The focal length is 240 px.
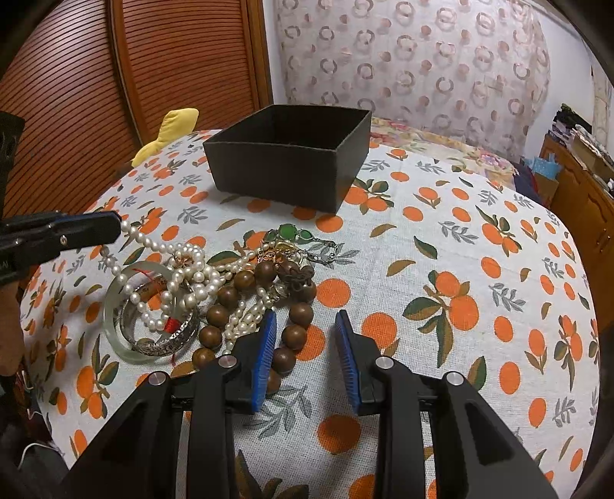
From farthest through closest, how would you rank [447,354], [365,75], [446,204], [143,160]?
[365,75], [143,160], [446,204], [447,354]

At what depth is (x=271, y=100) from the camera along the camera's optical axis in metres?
1.89

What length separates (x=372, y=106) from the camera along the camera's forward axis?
1648 millimetres

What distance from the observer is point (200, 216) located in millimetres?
204

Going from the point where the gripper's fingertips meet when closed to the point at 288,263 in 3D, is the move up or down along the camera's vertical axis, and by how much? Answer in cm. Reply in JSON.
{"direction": "up", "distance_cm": 3.4}

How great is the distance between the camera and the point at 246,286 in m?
0.14

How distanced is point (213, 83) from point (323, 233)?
108.7 centimetres

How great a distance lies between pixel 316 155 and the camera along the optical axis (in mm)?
153

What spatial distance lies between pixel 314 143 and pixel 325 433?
28.7cm

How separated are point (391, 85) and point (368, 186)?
6.238 ft

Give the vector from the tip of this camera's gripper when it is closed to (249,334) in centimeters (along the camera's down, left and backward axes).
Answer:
(-0.3, 2.6, 3.1)

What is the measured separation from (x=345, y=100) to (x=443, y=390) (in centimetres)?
219.6

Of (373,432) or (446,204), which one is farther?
(446,204)

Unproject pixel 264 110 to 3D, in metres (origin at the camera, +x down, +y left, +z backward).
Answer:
(-0.181, 0.049, -0.244)

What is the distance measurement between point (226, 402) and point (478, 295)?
16.2cm

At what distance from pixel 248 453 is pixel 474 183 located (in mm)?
328

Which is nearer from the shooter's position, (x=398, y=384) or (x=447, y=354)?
(x=398, y=384)

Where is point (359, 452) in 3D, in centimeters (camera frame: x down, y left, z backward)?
(9.3, -2.6, -8.3)

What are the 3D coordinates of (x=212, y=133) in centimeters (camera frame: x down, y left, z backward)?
(-23.6, 17.4, -37.3)

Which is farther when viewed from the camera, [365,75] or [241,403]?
[365,75]

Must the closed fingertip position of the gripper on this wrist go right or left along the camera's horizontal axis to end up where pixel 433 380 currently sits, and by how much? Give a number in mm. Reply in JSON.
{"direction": "right", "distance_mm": 45}

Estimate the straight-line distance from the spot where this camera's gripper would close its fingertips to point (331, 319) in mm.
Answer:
14

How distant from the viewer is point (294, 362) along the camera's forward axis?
113 millimetres

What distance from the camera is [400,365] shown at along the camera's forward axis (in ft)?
0.24

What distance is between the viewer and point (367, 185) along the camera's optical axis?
217 millimetres

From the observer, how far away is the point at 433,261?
15.3 cm

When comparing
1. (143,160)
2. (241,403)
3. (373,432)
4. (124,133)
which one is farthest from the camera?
(124,133)
